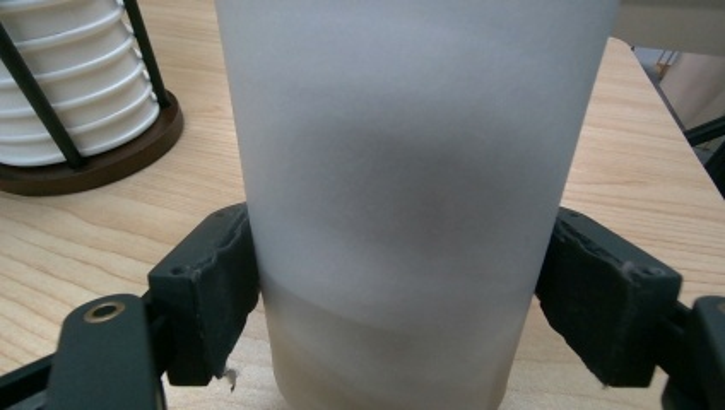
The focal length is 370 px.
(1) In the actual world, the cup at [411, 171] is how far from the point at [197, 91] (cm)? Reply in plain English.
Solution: The Euclidean distance from the cup at [411, 171] to the point at [197, 91] measures 26.2 centimetres.
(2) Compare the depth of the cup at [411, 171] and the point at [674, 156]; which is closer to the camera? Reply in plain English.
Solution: In this photo, of the cup at [411, 171] and the point at [674, 156], the one closer to the camera is the cup at [411, 171].
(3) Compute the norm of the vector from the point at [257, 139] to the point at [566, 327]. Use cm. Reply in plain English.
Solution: In the real scene, the point at [257, 139] and the point at [566, 327] are separated by 7.4 centimetres, point to point.
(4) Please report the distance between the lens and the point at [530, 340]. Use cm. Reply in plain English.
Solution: The point at [530, 340] is at a depth of 13.4 centimetres.
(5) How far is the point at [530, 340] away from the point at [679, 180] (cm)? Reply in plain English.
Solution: As the crow flies, the point at [530, 340] to the point at [679, 180] is 14.7 centimetres.
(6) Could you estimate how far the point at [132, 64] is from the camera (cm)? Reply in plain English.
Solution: The distance between the camera and the point at [132, 64] comes out to 19.2 centimetres.
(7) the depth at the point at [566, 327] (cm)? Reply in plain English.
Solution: The range from the camera to the point at [566, 327] is 8.0 centimetres.
